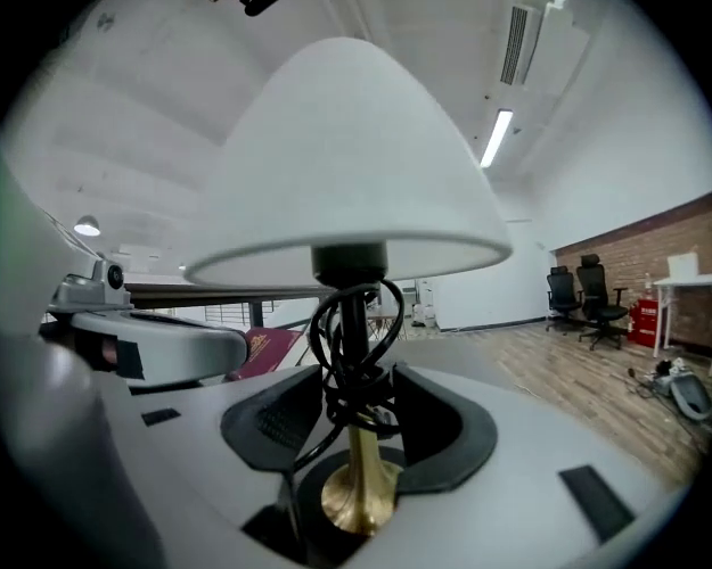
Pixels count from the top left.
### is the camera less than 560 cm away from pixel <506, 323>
Yes.

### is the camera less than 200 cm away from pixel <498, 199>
No.

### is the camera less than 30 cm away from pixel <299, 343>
No.

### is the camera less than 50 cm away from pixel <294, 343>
Yes.

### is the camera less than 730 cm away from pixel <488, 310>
Yes.

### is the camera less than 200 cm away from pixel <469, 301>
No.

